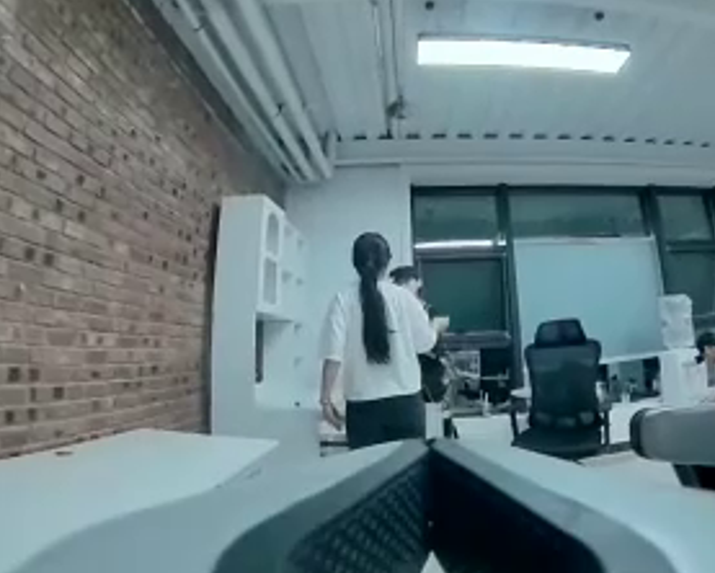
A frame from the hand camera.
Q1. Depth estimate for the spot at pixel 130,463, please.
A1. Approximately 1069 millimeters

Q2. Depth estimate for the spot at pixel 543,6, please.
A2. Approximately 1781 millimeters

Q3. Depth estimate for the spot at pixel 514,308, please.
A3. Approximately 3423 millimeters

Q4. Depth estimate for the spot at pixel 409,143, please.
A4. Approximately 3359 millimeters

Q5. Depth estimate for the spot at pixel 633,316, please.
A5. Approximately 3238 millimeters

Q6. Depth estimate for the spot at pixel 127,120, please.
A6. Approximately 1467 millimeters

